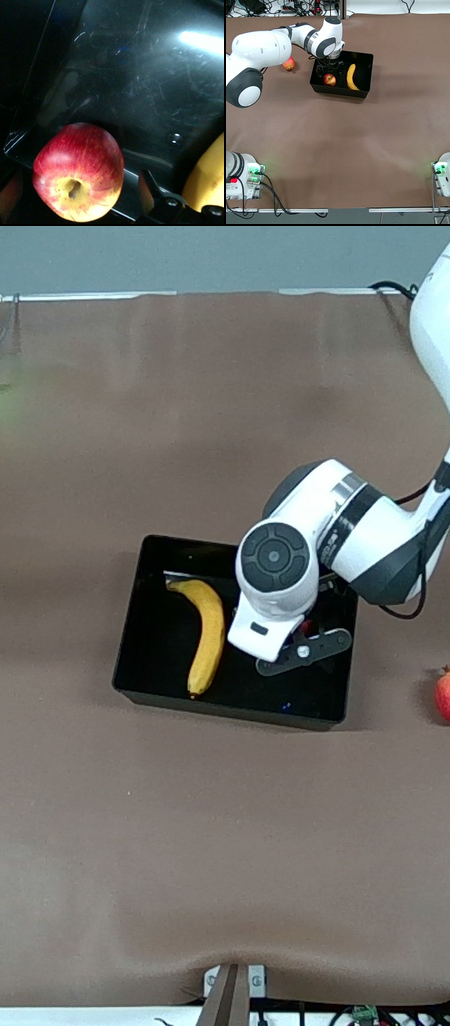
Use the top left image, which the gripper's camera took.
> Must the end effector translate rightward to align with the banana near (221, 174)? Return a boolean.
True
